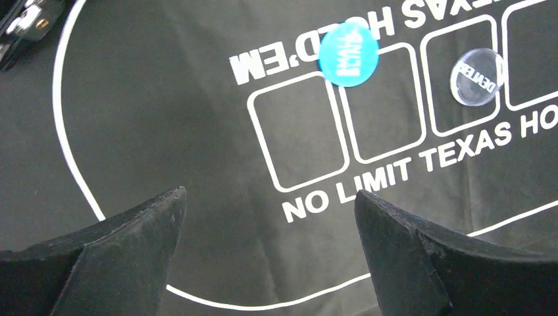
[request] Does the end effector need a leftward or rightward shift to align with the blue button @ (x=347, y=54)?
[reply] right
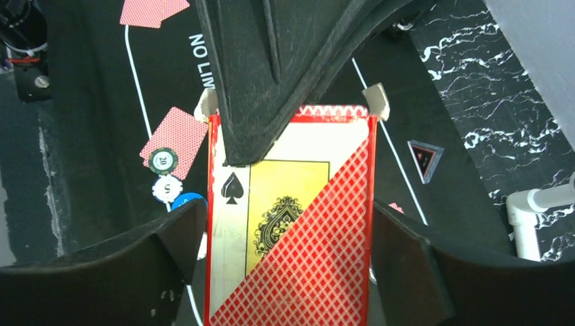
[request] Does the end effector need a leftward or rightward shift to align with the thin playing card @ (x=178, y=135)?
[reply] left
